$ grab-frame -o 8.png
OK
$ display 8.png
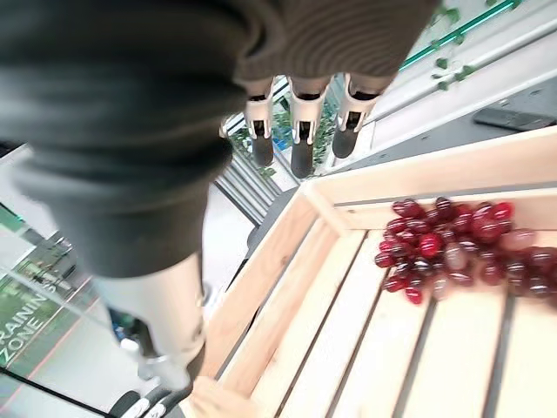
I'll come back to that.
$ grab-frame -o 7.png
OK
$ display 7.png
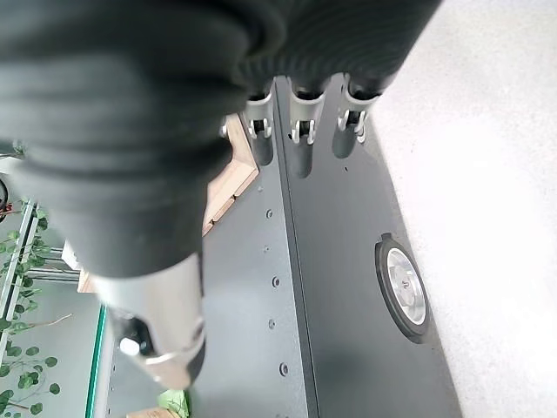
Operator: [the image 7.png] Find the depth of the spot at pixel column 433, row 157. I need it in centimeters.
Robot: 56.8 centimetres
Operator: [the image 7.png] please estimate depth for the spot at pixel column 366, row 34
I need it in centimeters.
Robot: 6.7 centimetres
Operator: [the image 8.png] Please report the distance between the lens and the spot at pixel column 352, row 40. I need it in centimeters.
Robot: 6.7 centimetres
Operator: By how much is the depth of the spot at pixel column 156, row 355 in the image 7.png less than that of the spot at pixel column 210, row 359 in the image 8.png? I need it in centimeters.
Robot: 26.8 centimetres
